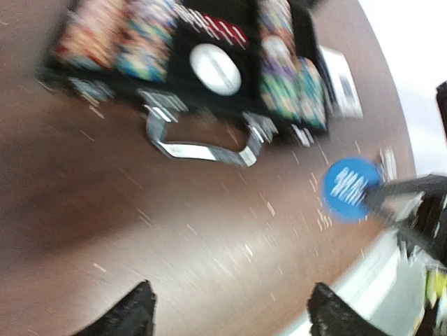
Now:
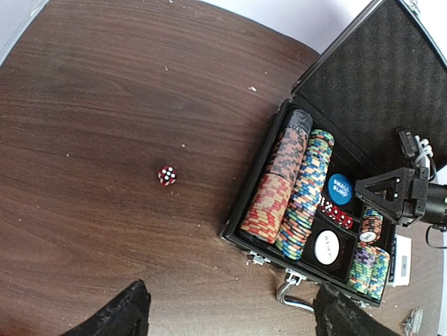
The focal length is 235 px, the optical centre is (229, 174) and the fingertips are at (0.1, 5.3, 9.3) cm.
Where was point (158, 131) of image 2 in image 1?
out of view
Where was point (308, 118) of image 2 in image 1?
out of view
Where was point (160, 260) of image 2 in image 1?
out of view
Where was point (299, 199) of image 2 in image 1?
[139, 8]
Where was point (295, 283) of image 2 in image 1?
[171, 119]
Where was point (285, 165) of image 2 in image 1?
out of view
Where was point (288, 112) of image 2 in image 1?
out of view
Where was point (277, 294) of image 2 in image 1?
[153, 142]
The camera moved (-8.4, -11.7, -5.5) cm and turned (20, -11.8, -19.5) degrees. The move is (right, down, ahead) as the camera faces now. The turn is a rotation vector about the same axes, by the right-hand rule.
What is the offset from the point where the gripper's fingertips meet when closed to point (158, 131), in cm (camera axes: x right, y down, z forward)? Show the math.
In image 1: out of view, so can't triangulate
Estimated depth ~ 25.5 cm
Right of the camera ~ -8.0 cm
Down from the camera ~ -4.9 cm
From the fingertips = (right, down, depth) - fingertips = (-8.0, -4.9, 25.5) - (0.1, 5.3, 9.3) = (-8.1, -10.2, 16.2) cm
Between the fingers? no
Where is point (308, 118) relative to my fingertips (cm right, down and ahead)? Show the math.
In image 1: out of view, so can't triangulate
Estimated depth ~ 29.8 cm
Right of the camera ~ 10.6 cm
Down from the camera ~ -7.5 cm
From the fingertips = (right, down, depth) - fingertips = (10.6, -7.5, 29.8) - (0.1, 5.3, 9.3) = (10.5, -12.8, 20.5) cm
Between the fingers? no
